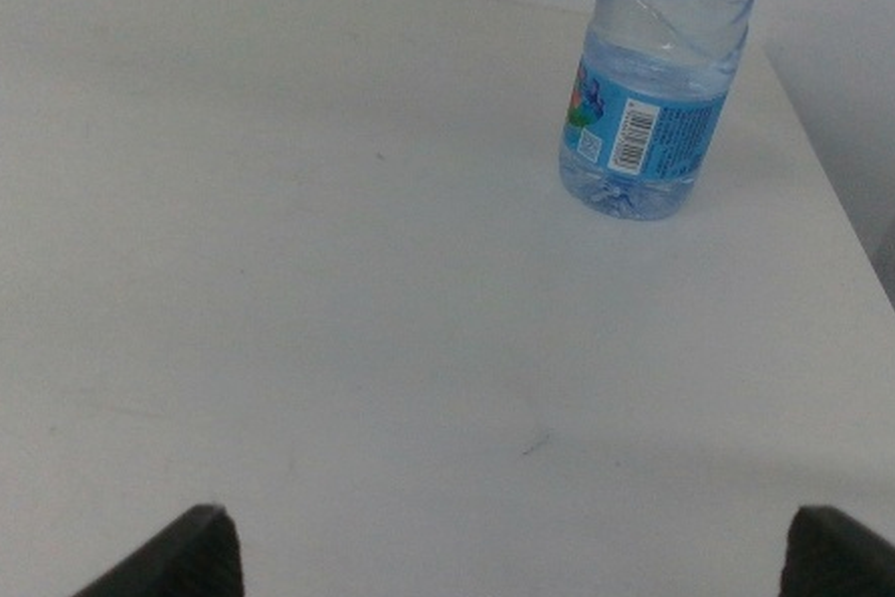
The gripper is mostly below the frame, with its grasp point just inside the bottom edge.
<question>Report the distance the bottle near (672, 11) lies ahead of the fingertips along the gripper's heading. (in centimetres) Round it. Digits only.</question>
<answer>30</answer>
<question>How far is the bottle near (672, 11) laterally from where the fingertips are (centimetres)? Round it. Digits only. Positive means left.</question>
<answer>-8</answer>
